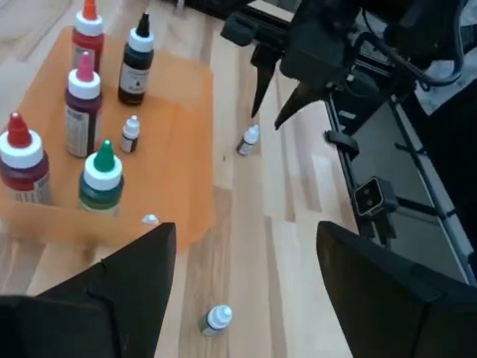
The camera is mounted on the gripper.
For the fingers to line up with the white cap at (20,158), the hand should shift 15.1 cm left.
Only counting the approach direction, the white cap at (20,158) is forward of the fingertip plane by 12.1 cm.
The lateral correction needed for the green-topped bottle at (101,183) is to the left.
The along-axis distance from the fingertips to the green-topped bottle at (101,183) works out to 12.8 cm.
The lateral shift required before the jaws line up with the orange tray at (168,169) is 7.3 cm left.
